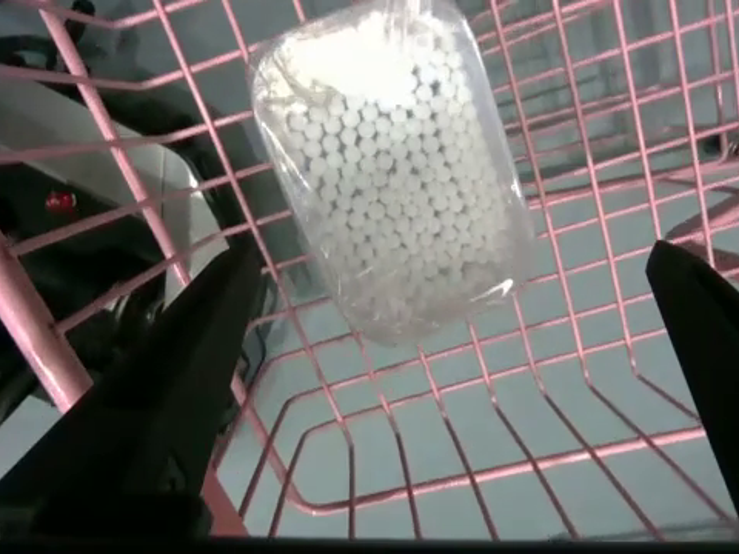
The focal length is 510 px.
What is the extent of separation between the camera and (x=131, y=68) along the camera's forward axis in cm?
77.2

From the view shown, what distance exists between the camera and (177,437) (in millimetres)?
84

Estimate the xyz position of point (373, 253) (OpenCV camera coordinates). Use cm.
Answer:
(0.1, -0.7, 14.8)

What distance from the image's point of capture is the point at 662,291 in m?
0.111

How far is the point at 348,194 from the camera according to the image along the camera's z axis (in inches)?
5.64

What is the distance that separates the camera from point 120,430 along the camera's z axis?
75 mm

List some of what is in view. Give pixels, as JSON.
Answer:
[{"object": "clear swab tub", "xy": [390, 170]}]

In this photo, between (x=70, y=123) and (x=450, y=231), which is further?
(x=70, y=123)

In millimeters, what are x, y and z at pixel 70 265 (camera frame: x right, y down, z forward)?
(-374, -14, 672)

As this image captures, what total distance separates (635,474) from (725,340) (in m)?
1.044

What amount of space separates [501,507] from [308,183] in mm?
1035

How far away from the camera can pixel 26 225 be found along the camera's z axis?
26.24 inches

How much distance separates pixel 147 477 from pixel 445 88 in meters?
0.111

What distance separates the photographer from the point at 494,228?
14.6cm

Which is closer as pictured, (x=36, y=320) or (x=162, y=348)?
(x=162, y=348)

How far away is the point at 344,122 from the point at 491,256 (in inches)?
2.23

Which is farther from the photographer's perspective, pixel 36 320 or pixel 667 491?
pixel 667 491

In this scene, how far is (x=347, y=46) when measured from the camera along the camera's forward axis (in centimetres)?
13.2
